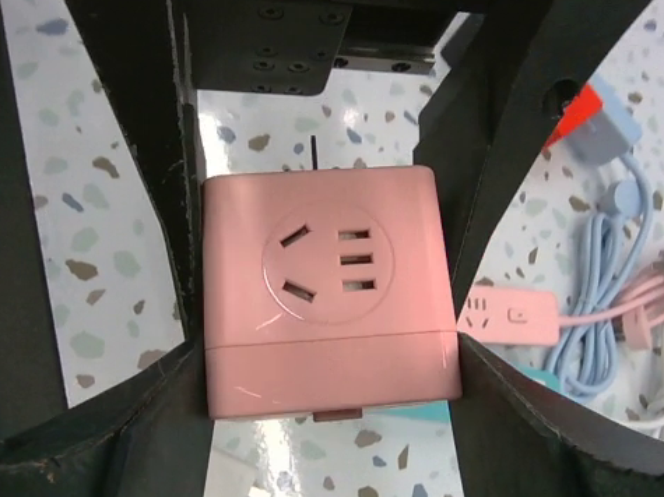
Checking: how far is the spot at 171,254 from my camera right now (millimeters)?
Close to 132 mm.
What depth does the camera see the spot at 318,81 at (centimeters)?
About 17 cm.
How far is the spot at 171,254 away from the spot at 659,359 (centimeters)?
About 51 cm, straight-line.
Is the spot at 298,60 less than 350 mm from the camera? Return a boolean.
True
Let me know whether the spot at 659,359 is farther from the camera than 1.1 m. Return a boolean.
False
